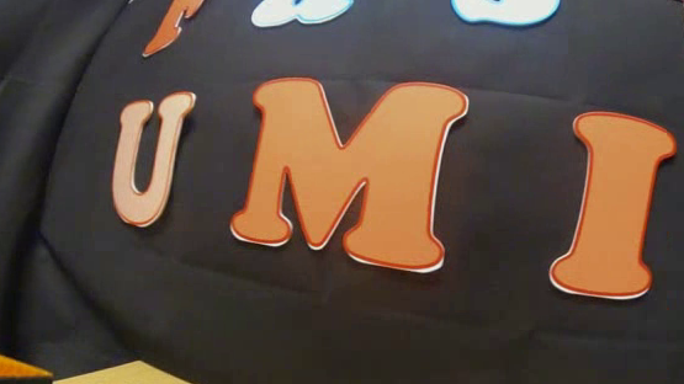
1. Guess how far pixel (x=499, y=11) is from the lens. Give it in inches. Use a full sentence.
In this image, the depth of pixel (x=499, y=11) is roughly 20.9 in.
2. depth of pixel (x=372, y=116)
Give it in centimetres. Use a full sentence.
The z-distance from the camera to pixel (x=372, y=116) is 55.9 cm.
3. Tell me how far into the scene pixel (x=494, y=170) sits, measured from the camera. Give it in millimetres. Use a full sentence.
The range from the camera to pixel (x=494, y=170) is 490 mm.
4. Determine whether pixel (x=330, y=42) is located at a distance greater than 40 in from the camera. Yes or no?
no
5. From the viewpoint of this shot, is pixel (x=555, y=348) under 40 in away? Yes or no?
yes
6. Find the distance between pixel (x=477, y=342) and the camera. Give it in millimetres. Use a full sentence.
The distance from the camera to pixel (x=477, y=342) is 482 mm.
